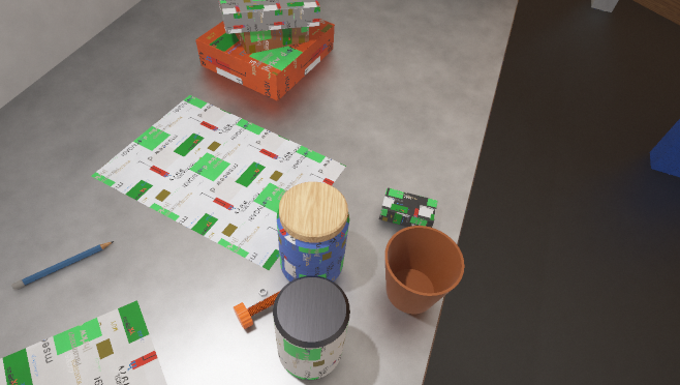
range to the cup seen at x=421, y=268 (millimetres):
571
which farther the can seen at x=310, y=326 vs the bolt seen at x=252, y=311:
bolt
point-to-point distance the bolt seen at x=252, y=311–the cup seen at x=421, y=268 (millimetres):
217
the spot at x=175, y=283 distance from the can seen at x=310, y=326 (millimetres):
222
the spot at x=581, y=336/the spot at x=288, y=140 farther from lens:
spot at x=581, y=336
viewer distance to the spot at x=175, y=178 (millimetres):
648
